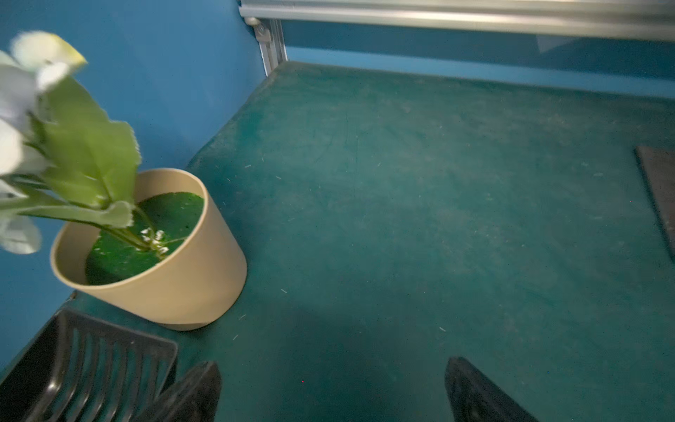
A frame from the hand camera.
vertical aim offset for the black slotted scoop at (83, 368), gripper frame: 56 mm down.
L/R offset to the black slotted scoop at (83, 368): 161 mm to the left.
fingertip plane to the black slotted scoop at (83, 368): 35 mm.
